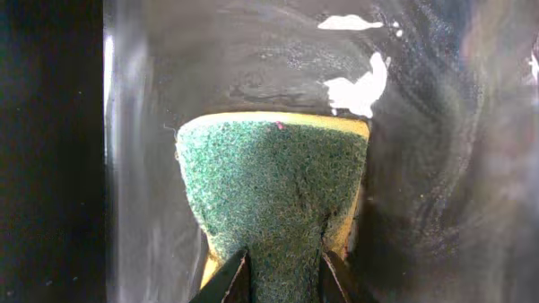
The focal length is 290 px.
Before approaching the green scouring sponge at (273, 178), the arm must first move 0.4 centimetres left and 2.6 centimetres up.
In the wrist camera view, aligning the jaws with the glossy black tray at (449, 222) takes a move of 5.9 centimetres right and 0.8 centimetres up.
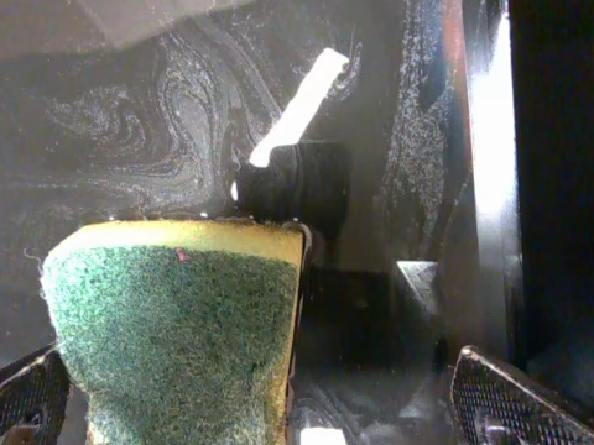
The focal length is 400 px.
Before approaching the upright green-and-yellow sponge at (177, 322), the arm must first move 1.7 centimetres left and 1.8 centimetres up.
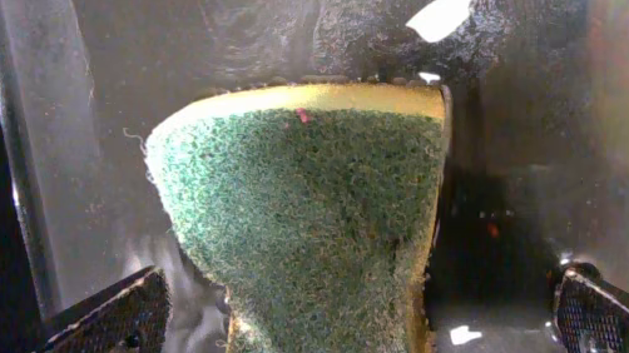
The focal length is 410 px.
Before approaching the green-faced sponge at (310, 205), the arm must first move 1.2 centimetres left and 1.9 centimetres up.
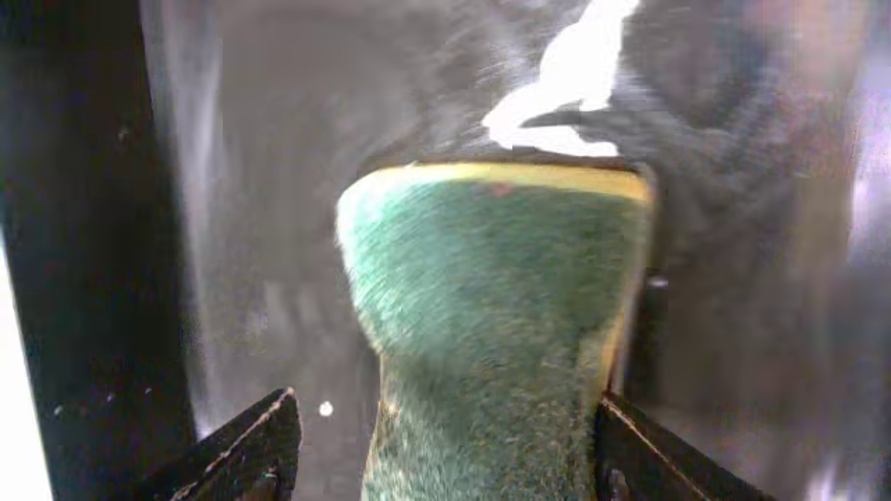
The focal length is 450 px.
Before approaching the green sponge at (494, 306), the arm must first move 1.1 centimetres right and 2.3 centimetres up.
